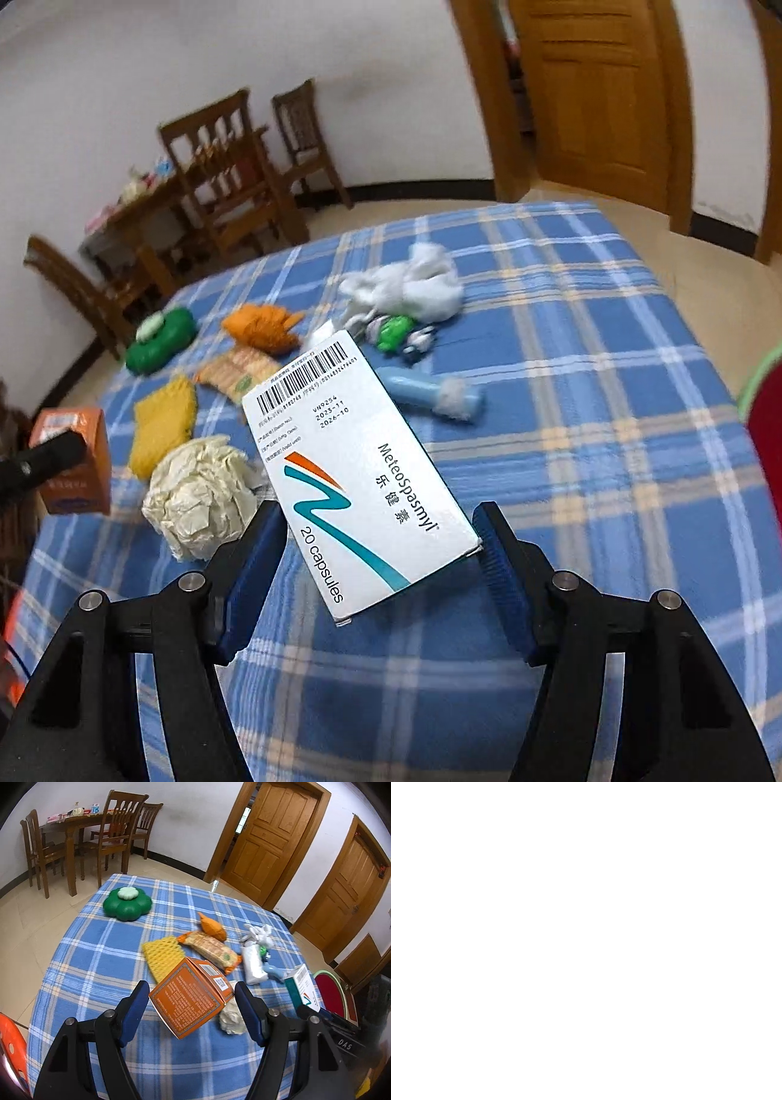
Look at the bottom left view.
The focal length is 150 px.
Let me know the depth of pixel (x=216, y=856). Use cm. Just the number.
163.3
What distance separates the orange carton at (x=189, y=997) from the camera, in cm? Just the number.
9.8
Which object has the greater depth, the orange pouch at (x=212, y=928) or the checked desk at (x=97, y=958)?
orange pouch
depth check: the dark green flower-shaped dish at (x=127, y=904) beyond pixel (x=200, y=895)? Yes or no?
no
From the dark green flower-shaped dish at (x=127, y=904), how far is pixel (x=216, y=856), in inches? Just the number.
69.5
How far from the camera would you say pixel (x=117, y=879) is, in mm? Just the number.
333
